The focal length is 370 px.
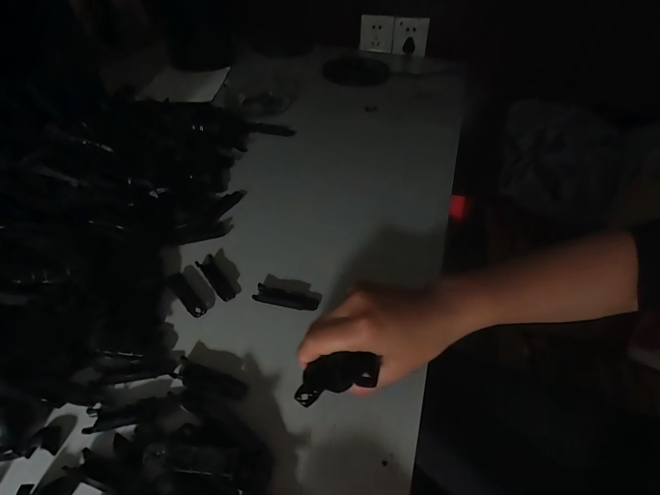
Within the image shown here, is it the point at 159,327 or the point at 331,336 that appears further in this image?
the point at 159,327

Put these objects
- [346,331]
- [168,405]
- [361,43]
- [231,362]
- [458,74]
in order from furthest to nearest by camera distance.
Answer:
[361,43] → [458,74] → [231,362] → [168,405] → [346,331]

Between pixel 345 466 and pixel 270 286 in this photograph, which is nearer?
pixel 345 466

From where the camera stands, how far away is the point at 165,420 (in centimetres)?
28.9

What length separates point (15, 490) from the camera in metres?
0.254

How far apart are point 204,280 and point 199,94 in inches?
19.93

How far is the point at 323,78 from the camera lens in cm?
84.5

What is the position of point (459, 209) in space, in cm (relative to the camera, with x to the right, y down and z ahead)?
(43.9, -12.9, 126.1)

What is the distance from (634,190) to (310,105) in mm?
699

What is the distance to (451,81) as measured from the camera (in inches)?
33.73

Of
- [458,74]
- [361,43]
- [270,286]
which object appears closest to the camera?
[270,286]

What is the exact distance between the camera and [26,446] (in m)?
0.267

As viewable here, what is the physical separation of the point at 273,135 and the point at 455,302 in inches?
17.95

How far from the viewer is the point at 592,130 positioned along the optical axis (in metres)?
0.791

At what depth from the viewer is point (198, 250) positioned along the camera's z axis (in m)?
0.428

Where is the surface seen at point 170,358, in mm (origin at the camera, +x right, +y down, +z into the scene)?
(-139, 97, 324)

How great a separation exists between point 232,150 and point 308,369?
1.387 feet

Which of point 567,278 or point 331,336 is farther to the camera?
point 567,278

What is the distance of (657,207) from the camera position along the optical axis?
66.2 cm

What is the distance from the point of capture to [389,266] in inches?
18.14

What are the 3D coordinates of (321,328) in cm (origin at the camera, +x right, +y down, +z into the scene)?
(-0.6, 5.9, 26.8)

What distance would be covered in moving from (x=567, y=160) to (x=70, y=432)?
89.9cm

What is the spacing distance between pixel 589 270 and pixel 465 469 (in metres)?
0.250
